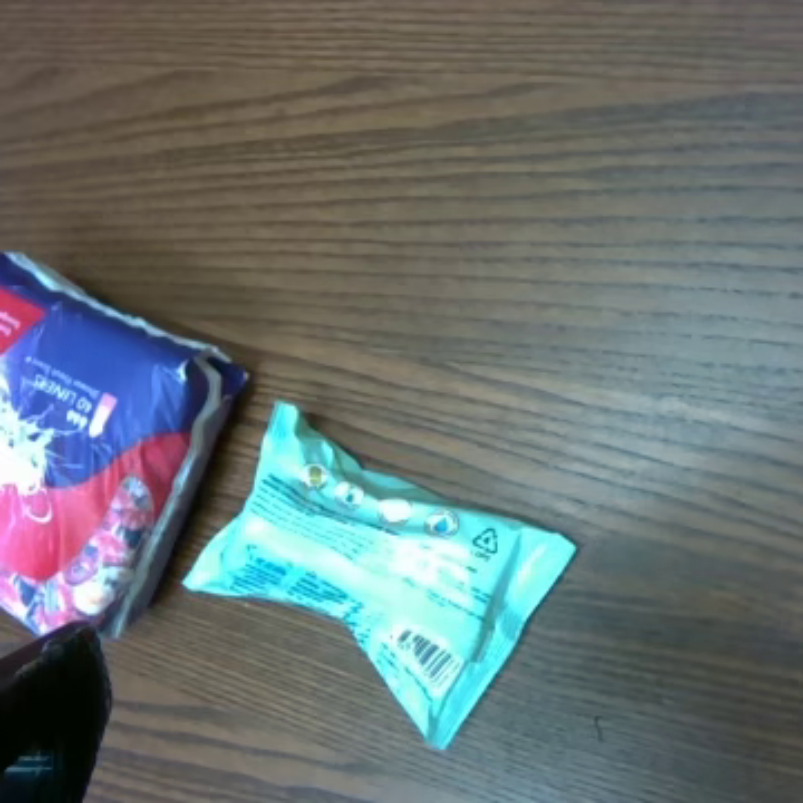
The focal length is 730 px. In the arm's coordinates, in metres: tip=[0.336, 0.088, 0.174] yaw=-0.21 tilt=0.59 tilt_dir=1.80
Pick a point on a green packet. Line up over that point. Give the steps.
Green packet: at (349, 545)
Spot straight below the gripper: (587, 541)
Error right in the picture ≈ -0.083 m
Error up in the picture ≈ -0.001 m
Picture right, in the arm's axes = (cos(yaw), sin(yaw)) = (cos(-0.21), sin(-0.21)) = (0.978, -0.208)
Picture up, in the arm's axes = (-sin(yaw), cos(yaw)) = (0.208, 0.978)
Move = error right · picture right + error up · picture up = -0.083 · (0.978, -0.208) + (-0.001) · (0.208, 0.978) = (-0.081, 0.016) m
New position = tip + move = (0.336, 0.088) + (-0.081, 0.016) = (0.255, 0.104) m
Distance to move = √((-0.081)² + 0.016²) = 0.083 m
Lined up before the move (within 0.02 m)? 0.083 ≥ 0.02, so no
